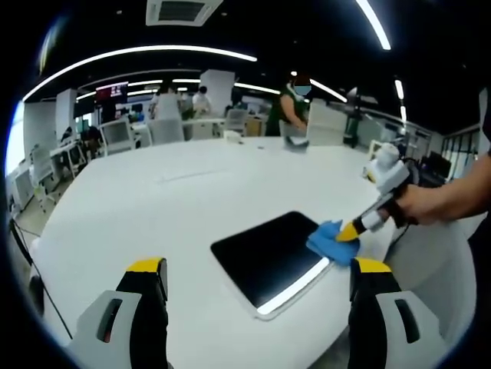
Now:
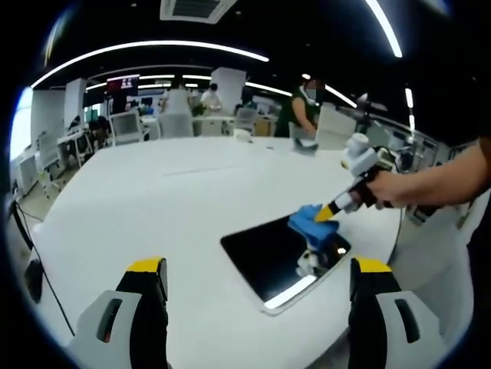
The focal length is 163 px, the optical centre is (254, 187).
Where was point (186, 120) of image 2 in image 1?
[177, 124]
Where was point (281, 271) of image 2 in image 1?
[273, 275]
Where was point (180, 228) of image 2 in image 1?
[172, 236]
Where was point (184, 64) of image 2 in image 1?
[172, 69]
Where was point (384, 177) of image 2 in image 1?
moved
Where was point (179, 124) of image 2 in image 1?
[170, 129]
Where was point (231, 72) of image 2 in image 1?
[219, 74]
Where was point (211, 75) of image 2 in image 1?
[200, 78]
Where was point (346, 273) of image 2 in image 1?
[345, 272]
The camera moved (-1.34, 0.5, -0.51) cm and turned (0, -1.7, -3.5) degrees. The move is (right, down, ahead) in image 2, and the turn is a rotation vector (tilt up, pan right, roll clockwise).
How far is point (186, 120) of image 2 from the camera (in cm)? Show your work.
Same point in image 1: (177, 124)
Lens distortion: too large to triangulate
Depth ~ 167.1 cm
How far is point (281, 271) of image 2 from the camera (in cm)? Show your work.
Same point in image 1: (273, 275)
Lens distortion: too large to triangulate
Depth ~ 22.8 cm
